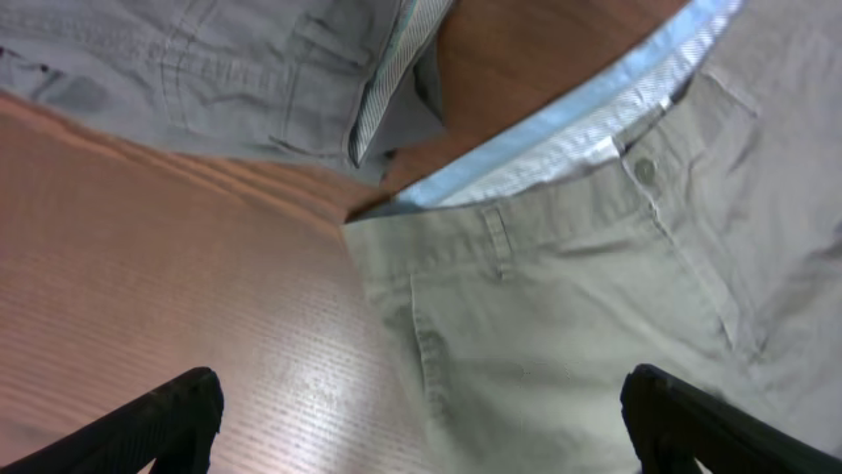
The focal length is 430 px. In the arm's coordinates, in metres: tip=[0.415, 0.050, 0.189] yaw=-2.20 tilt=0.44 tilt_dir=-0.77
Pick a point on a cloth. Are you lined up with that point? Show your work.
Cloth: at (659, 262)
Going straight down, the gripper lands at: (403, 279)
Error right in the picture ≈ 0.182 m
Error up in the picture ≈ 0.011 m
Picture right, in the arm's axes = (cos(yaw), sin(yaw)) = (cos(-2.20), sin(-2.20)) = (-0.589, -0.808)
Picture up, in the arm's axes = (-sin(yaw), cos(yaw)) = (0.808, -0.589)
Move = error right · picture right + error up · picture up = 0.182 · (-0.589, -0.808) + 0.011 · (0.808, -0.589) = (-0.098, -0.154) m
Target = tip + move = (0.415, 0.050) + (-0.098, -0.154) = (0.317, -0.104) m
Distance to move = √((-0.098)² + (-0.154)²) = 0.183 m
Lined up (within 0.02 m)? 0.183 ≥ 0.02, so no
